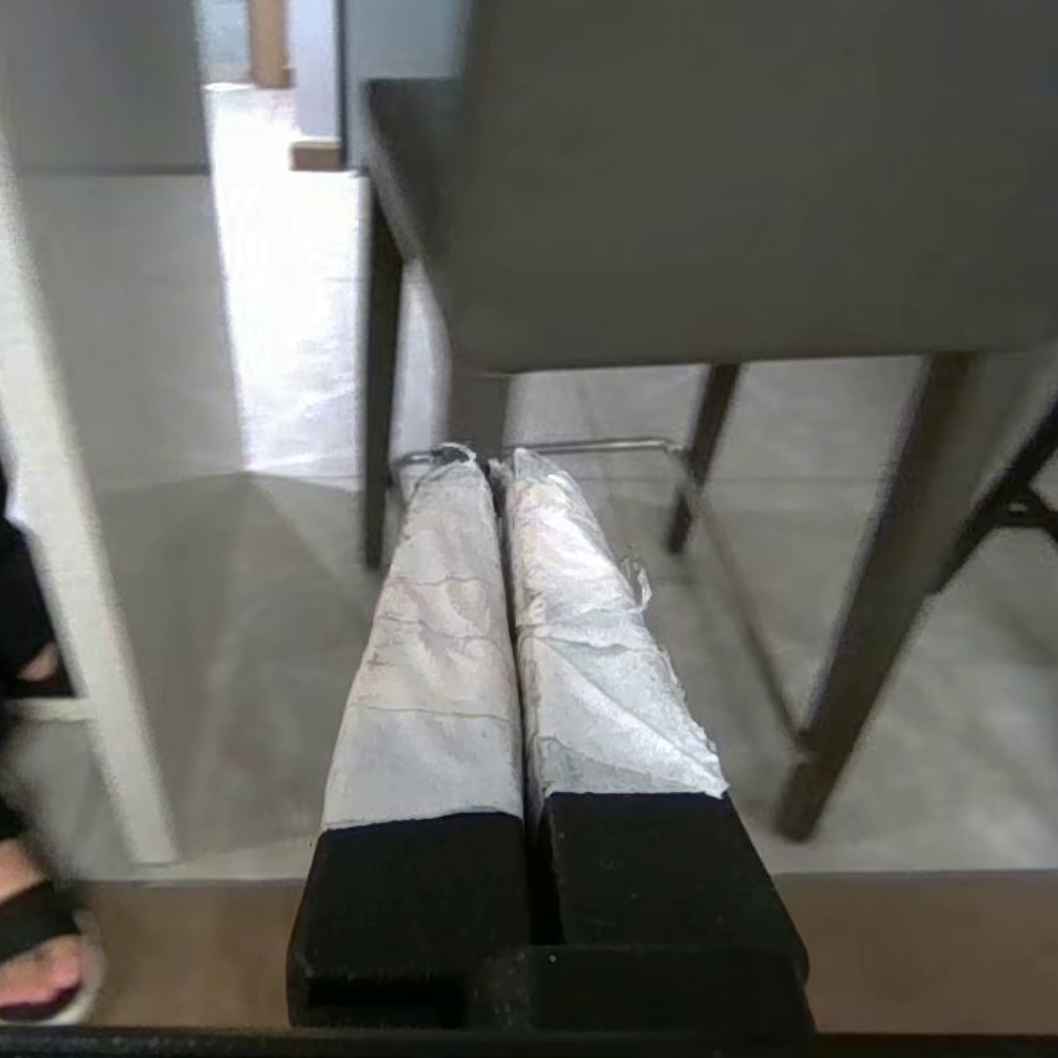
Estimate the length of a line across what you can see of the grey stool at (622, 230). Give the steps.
Physical size ~ 51.4 cm
Edge pixels: (363, 103), (1003, 418)
Size in the image = sqrt((1003 - 363)**2 + (418 - 103)**2) = 713 px
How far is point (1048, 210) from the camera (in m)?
0.50
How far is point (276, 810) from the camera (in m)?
0.94
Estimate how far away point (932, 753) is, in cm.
100.5
